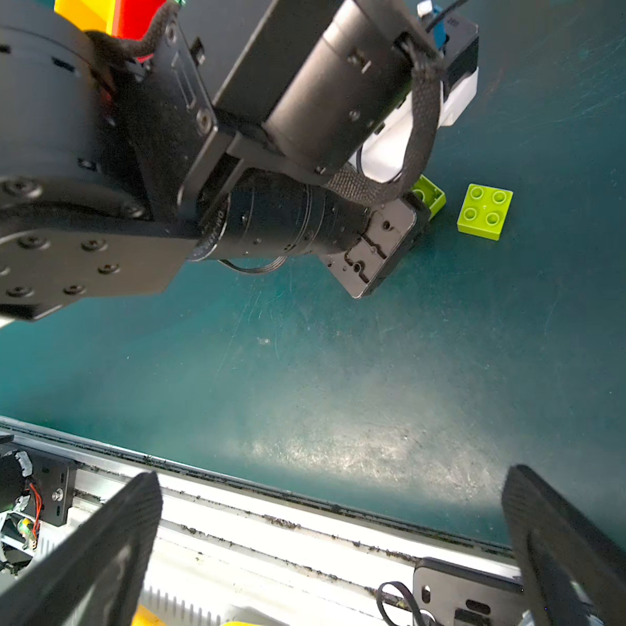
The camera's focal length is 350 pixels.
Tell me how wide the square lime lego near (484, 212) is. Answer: Roughly 0.033 metres.
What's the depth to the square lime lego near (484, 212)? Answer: The camera is 0.269 metres from the square lime lego near (484, 212).
